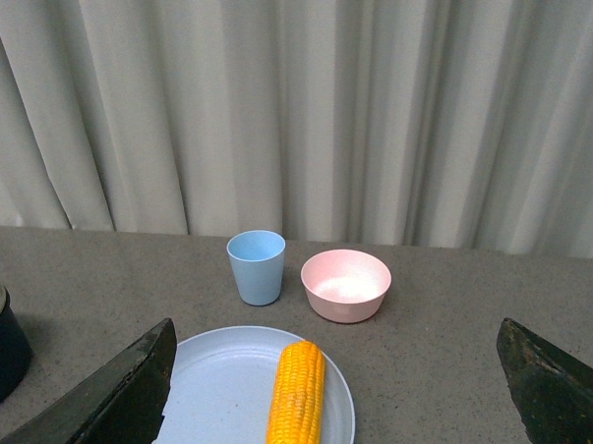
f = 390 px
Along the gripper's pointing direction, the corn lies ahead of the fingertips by 4.9 inches.
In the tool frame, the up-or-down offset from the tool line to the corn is 9.1 inches down.
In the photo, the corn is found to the left of the gripper.
